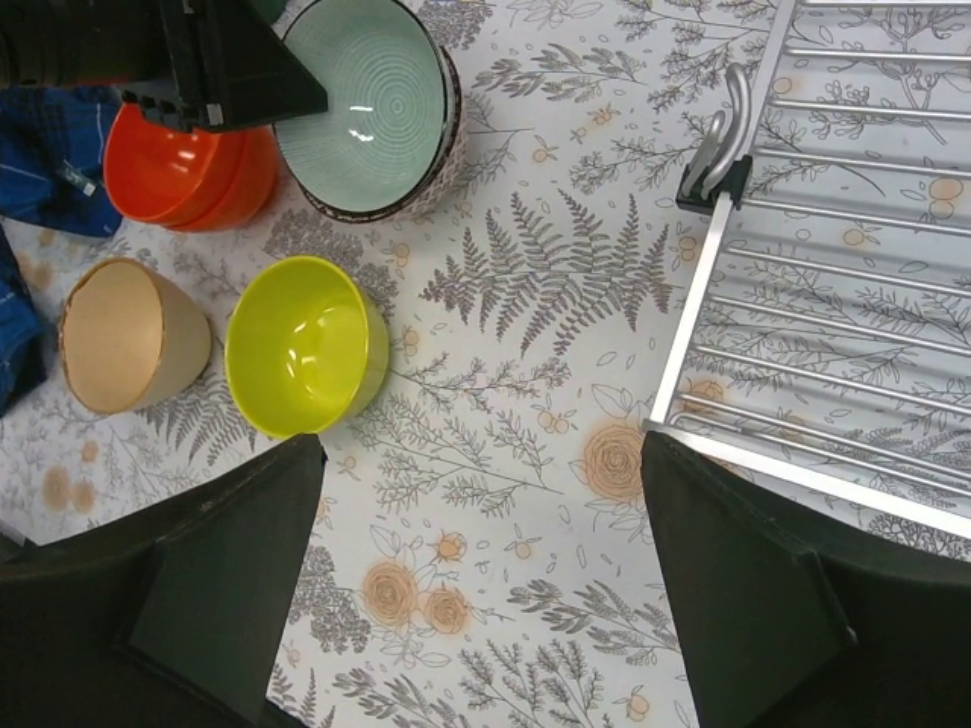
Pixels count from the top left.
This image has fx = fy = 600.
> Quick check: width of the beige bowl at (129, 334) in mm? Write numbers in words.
one hundred nine millimetres
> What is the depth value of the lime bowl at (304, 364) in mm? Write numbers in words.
four hundred twelve millimetres
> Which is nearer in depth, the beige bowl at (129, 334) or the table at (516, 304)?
the table
